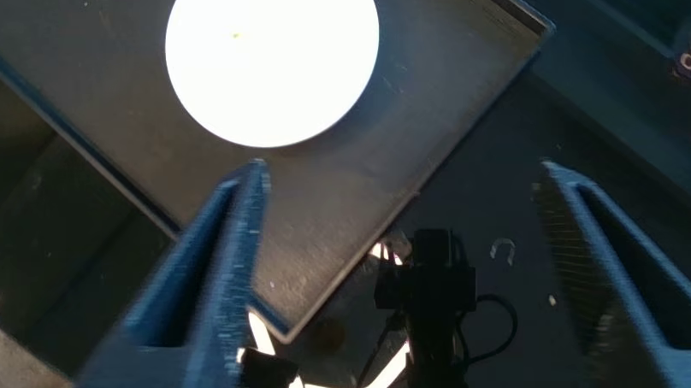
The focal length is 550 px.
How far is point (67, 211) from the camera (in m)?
0.370
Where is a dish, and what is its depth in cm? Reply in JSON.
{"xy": [273, 41], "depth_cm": 32.3}
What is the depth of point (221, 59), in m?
0.324
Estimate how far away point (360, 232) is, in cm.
34.6
